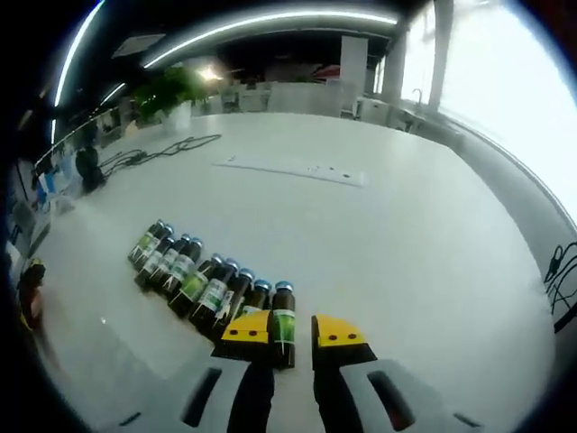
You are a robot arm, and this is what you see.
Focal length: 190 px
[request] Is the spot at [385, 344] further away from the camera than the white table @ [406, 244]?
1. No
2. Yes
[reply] 1.
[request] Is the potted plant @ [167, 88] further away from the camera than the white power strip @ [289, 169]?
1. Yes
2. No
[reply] 1.
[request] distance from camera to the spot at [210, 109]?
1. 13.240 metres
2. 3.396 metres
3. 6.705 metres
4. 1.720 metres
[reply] 2.
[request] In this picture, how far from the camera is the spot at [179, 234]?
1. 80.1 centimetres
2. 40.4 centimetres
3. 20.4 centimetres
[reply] 3.
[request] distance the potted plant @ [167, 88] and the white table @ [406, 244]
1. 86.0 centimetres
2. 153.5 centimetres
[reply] 1.
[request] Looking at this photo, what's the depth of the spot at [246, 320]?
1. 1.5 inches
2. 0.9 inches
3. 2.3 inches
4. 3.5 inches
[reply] 4.
